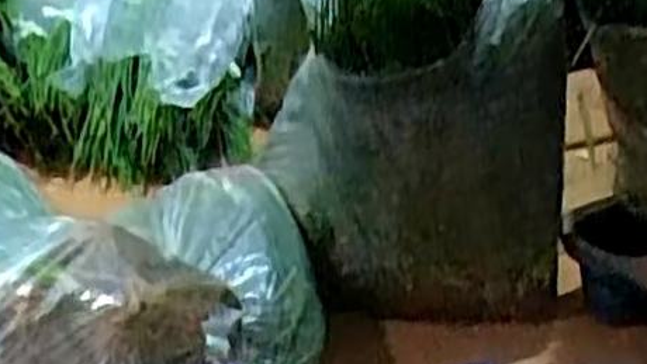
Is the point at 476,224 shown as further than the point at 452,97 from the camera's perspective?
Yes

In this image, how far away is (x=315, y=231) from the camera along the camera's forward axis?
134.9cm

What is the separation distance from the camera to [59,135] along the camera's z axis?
177.8 cm

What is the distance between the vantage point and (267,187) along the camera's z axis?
55.58 inches

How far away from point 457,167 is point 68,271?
1.735 ft

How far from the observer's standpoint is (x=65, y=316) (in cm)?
99.1

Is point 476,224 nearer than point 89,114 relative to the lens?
Yes

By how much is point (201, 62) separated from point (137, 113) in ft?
0.495

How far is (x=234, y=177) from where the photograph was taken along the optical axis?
56.62 inches

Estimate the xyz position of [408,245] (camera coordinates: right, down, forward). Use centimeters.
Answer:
(11.1, 8.3, 136.6)

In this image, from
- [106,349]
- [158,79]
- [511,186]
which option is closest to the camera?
[106,349]

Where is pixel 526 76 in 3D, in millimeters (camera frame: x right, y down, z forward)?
(248, -129, 1273)

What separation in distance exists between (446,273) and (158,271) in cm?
47.1

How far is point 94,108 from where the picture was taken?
1768mm

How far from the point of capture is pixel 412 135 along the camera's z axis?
1.275 metres

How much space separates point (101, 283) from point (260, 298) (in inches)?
9.68

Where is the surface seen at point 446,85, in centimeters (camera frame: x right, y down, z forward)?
(14.6, -11.5, 123.3)

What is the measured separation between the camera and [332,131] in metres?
1.247

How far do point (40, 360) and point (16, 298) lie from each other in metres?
0.062

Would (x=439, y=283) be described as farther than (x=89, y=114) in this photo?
No

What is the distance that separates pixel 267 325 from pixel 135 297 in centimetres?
23.9

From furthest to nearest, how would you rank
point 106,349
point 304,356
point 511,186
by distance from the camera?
point 511,186, point 304,356, point 106,349

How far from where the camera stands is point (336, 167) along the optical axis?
128.8 cm
